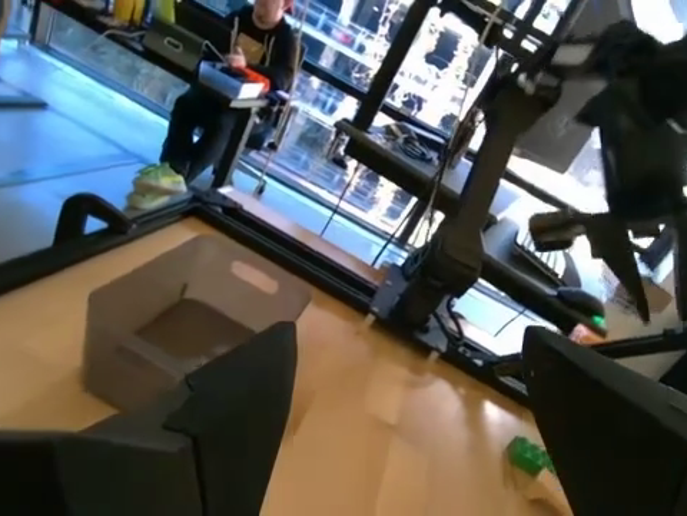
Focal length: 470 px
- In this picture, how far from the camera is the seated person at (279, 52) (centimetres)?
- 232 cm.
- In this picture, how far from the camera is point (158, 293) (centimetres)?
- 47 cm.
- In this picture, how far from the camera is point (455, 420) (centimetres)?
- 58 cm.
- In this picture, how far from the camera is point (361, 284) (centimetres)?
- 73 cm.
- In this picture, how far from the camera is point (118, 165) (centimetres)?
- 271 cm.
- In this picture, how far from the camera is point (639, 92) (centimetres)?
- 39 cm.
